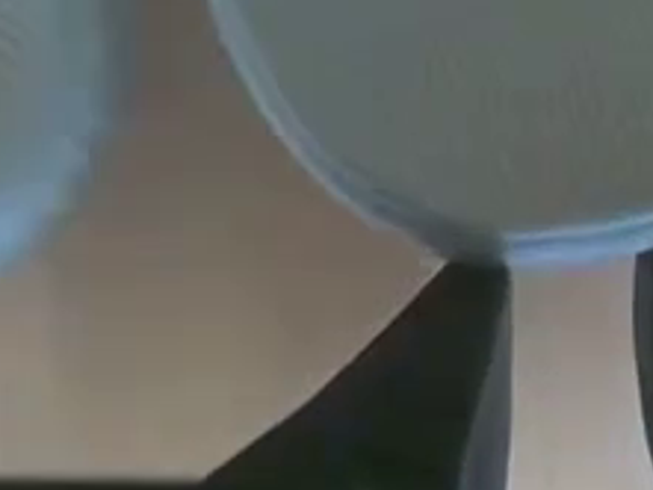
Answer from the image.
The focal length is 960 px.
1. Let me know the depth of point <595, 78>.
Estimated at 8.5 cm.
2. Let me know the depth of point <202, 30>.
Estimated at 11.5 cm.
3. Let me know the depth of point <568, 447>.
Estimated at 12.5 cm.
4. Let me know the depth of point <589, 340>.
Estimated at 12.2 cm.
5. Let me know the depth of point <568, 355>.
Estimated at 12.3 cm.
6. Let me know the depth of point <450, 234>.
Estimated at 9.0 cm.
